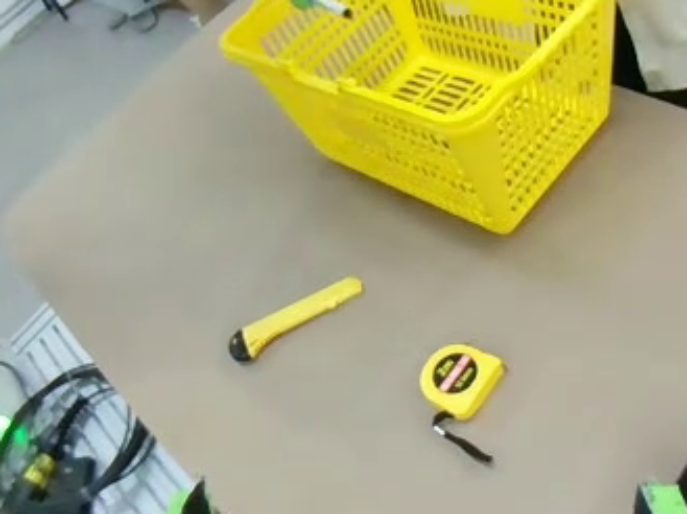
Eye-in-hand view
How far away does the surface at [36, 218] sit from the point where this was shot?
106.4 centimetres
I want to know how far the surface at [105, 143] is from the surface at [36, 218].
15.4 centimetres
How far off is the surface at [460, 439] from whoever took this picture?
58.9 centimetres
Distance from the surface at [460, 439] to the surface at [399, 40]?
51.7 centimetres
Depth estimate for the surface at [589, 176], please.
71.6 centimetres
